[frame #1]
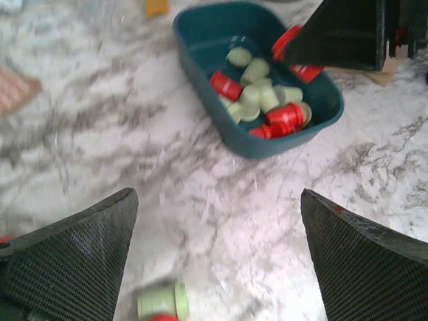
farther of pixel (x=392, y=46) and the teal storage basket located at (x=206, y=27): teal storage basket located at (x=206, y=27)
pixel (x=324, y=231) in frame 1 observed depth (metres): 0.11
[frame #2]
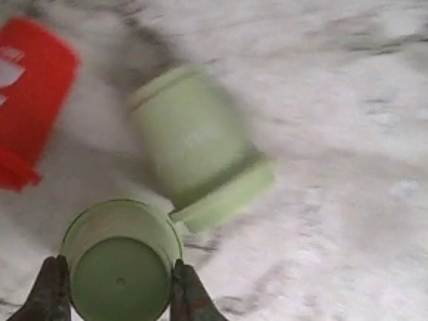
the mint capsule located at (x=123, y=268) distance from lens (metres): 0.13
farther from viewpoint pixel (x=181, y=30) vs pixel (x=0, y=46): pixel (x=181, y=30)
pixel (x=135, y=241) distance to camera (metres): 0.13
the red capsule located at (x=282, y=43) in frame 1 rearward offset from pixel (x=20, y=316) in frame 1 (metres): 0.18
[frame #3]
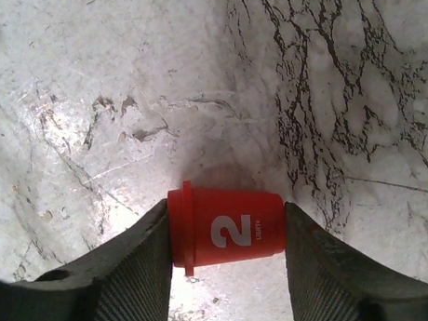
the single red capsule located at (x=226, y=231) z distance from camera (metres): 0.13
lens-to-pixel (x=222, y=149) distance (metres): 0.15
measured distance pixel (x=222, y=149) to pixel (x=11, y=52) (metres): 0.09
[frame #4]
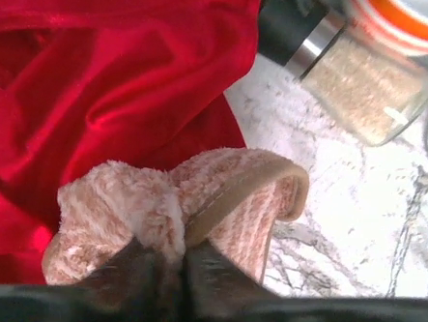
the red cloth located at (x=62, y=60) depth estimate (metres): 0.21
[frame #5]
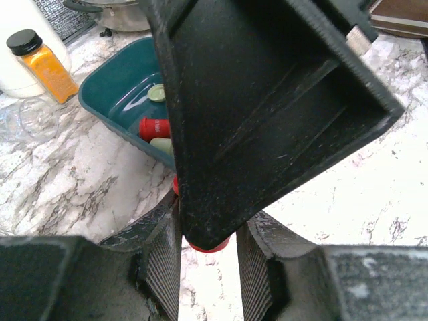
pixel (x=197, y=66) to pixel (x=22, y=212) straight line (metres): 0.37
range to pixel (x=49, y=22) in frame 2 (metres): 0.18
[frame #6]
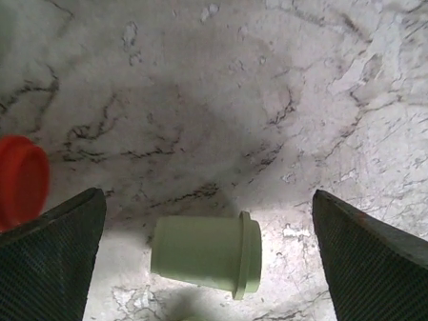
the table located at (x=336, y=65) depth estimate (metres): 0.17
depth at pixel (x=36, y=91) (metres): 0.15
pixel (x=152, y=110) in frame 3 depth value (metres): 0.15
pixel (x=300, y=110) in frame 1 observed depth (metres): 0.38
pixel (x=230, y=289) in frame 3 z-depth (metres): 0.17
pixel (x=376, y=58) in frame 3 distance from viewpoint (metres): 0.14
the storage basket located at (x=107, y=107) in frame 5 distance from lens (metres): 0.40
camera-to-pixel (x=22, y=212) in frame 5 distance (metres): 0.34
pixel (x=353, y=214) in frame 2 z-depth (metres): 0.21
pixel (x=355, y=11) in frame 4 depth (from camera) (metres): 0.28
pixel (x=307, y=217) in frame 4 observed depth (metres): 0.29
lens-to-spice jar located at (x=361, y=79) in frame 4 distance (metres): 0.28
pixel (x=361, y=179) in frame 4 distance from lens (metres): 0.31
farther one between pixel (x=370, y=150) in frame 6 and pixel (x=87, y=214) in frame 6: pixel (x=370, y=150) in frame 6
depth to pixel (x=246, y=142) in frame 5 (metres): 0.08
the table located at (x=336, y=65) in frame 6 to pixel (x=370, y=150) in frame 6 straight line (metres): 0.05
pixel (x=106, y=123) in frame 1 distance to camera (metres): 0.37
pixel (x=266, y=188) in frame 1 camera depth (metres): 0.36
